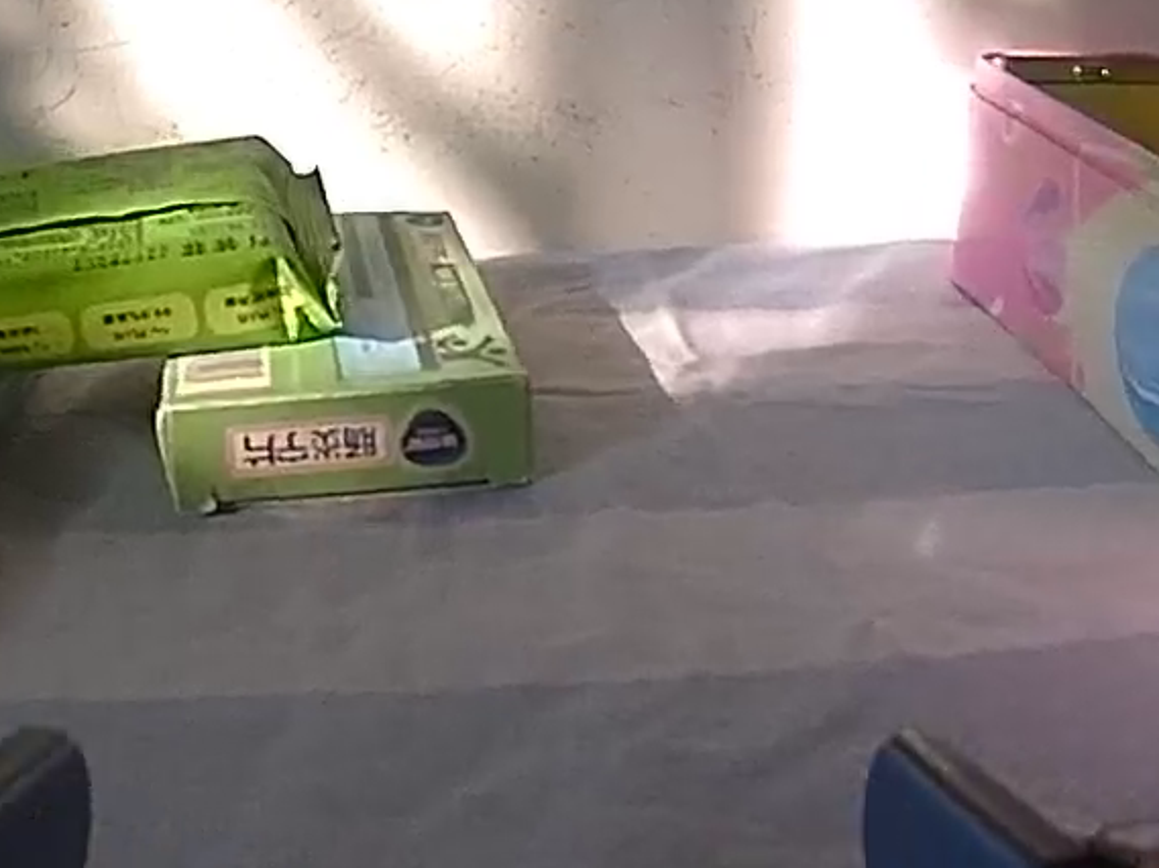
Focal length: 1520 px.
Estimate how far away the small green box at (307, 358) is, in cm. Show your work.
Real span ≈ 7.8 cm
Opposite edges: (164, 371), (511, 342)
Apparent span = √((511 - 164)² + (371 - 342)²) = 348 px
Depth = focal length × real span / apparent span = 1520 × 7.8 / 348 = 34.1 cm
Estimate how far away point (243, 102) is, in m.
0.470
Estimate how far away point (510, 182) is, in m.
0.491
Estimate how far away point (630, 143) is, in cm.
49.0
